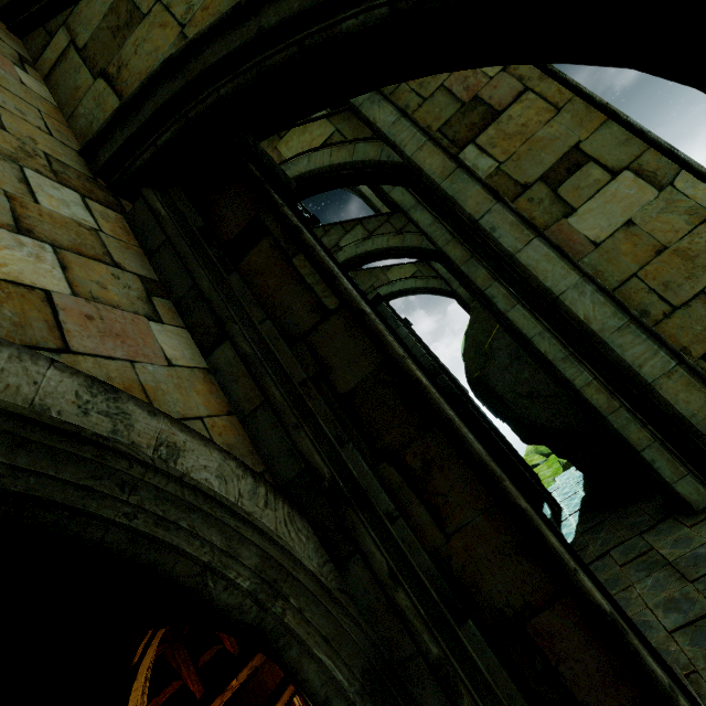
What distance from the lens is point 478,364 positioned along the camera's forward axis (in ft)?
41.8

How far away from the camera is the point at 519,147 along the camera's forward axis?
19.1 ft

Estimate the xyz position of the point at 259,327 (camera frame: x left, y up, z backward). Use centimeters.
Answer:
(62, 17, -236)

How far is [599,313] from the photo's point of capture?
199 inches

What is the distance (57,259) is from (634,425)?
1051 cm

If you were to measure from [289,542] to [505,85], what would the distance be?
755cm

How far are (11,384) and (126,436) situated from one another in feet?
1.32

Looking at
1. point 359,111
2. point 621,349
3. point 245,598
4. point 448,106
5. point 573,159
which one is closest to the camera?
point 245,598

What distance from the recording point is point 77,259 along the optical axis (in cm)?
203

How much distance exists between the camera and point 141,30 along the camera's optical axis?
116 inches

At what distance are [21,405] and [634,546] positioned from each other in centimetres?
1094

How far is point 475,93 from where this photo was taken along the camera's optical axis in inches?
244

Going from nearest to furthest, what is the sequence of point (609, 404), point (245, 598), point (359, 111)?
point (245, 598)
point (359, 111)
point (609, 404)

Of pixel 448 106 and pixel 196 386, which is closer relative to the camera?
pixel 196 386

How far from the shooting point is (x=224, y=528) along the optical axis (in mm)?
1556

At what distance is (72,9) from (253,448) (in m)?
4.56

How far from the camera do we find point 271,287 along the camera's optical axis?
245 cm

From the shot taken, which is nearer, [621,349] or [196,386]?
[196,386]

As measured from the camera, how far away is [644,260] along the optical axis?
5.01m

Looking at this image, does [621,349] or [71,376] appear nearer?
[71,376]

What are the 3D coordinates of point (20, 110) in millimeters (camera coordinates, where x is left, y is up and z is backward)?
(2519, 1834, -2674)

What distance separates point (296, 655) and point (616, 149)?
23.4ft

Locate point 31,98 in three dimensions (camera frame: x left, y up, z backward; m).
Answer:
(2.69, 2.13, -2.96)
